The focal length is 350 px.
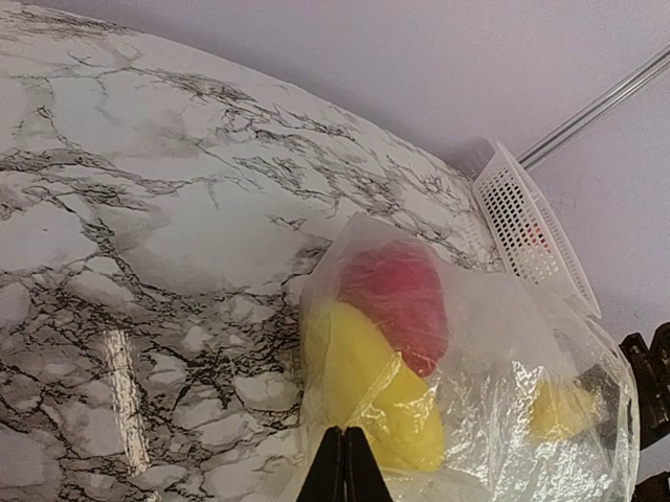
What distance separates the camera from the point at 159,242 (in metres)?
0.18

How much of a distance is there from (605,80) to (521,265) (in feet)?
1.67

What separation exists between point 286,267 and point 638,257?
763 millimetres

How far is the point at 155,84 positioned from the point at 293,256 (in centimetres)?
18.3

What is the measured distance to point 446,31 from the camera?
1.306 feet

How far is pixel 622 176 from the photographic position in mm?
612

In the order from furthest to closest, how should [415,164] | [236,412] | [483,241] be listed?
1. [483,241]
2. [415,164]
3. [236,412]

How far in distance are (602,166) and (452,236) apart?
51.9cm

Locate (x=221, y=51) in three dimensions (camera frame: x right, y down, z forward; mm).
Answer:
(-134, -229, 332)

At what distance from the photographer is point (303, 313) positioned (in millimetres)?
218

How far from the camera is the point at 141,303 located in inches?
6.19

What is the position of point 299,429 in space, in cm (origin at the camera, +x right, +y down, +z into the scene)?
(-2.3, 9.5, 18.0)

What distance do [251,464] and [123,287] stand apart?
10.9cm

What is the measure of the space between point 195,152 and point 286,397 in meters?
0.18

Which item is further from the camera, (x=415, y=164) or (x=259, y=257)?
(x=415, y=164)

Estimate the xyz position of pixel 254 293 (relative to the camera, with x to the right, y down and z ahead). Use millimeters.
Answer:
(-53, 21, 210)

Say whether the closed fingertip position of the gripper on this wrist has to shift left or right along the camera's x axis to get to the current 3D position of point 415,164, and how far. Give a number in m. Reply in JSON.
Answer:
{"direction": "right", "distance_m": 0.110}

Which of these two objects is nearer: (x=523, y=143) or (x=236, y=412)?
(x=236, y=412)

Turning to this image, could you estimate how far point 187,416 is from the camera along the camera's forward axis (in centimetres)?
14.5

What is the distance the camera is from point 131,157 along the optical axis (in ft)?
0.63

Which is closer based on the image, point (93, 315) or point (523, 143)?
point (93, 315)

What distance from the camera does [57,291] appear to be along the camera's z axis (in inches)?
5.04

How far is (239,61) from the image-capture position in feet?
1.15

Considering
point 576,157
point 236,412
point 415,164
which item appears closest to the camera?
point 236,412

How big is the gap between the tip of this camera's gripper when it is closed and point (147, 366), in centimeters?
10.5

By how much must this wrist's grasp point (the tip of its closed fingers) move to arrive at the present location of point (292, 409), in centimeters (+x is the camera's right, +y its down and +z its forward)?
(-2.8, 3.2, 9.2)

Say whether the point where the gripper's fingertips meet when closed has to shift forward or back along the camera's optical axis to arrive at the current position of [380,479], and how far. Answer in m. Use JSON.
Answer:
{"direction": "back", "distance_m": 0.028}
